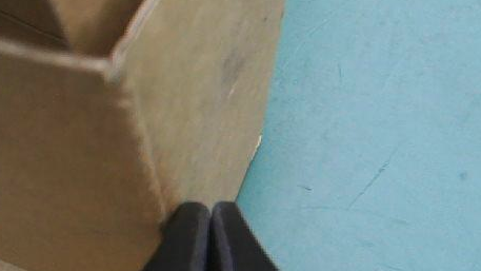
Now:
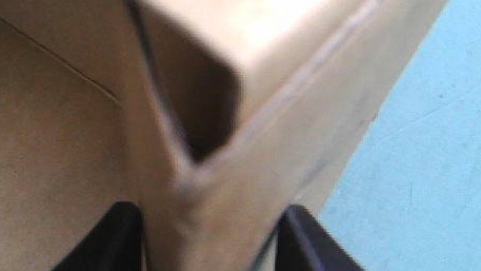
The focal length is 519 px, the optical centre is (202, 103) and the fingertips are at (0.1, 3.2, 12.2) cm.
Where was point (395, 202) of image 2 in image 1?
[327, 83]
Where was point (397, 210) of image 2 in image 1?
[329, 89]
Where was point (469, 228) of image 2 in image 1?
[394, 92]
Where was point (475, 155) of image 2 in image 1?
[392, 29]
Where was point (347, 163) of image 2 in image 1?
[276, 57]
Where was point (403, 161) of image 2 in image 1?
[330, 47]
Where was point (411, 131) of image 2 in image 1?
[333, 19]
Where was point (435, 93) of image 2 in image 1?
out of view
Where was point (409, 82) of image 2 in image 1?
out of view
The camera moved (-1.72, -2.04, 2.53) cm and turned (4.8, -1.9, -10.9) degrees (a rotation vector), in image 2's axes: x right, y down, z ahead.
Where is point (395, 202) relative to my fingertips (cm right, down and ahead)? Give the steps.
Same point in image 1: (327, 83)
Lens distortion: small
With the camera's turn undone = (327, 83) rotated by (-4.8, 1.9, 10.9) degrees = (343, 152)
Shift in x = 343 - 395 = -52 px
Pixels from centre = 343 - 202 = 141 px
Depth = (focal length · move right - pixels from centre · move ahead) / shift = (519 · (-1.72) - 141 · 2.53) / (-52) = (-892.68 - 356.73) / (-52) = -1249.41 / (-52) = 24.0 cm
Right of the camera = (x - centre x) · depth / focal length = (395 - 202) · 24.0 / 519 = 8.9 cm
Down from the camera = (y - centre y) · depth / focal length = (202 - 103) · 24.0 / 519 = 4.6 cm
From the fingertips = (right, down, depth) - fingertips = (8.9, 4.6, 24.0) - (0.1, 3.2, 12.2) = (8.8, 1.4, 11.8) cm
Would the fingertips close on that exact spot? no
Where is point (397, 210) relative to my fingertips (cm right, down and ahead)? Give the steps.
Same point in image 1: (329, 89)
Lens distortion: small
With the camera's turn undone = (329, 89) rotated by (-4.8, 1.9, 10.9) degrees = (344, 159)
Shift in x = 344 - 397 = -53 px
Pixels from centre = 344 - 202 = 142 px
Depth = (focal length · move right - pixels from centre · move ahead) / shift = (519 · (-1.72) - 142 · 2.53) / (-53) = (-892.68 - 359.26) / (-53) = -1251.94 / (-53) = 23.6 cm
Right of the camera = (x - centre x) · depth / focal length = (397 - 202) · 23.6 / 519 = 8.9 cm
Down from the camera = (y - centre y) · depth / focal length = (210 - 103) · 23.6 / 519 = 4.9 cm
From the fingertips = (right, down, depth) - fingertips = (8.9, 4.9, 23.6) - (0.1, 3.2, 12.2) = (8.8, 1.7, 11.4) cm
Would the fingertips close on that exact spot? no
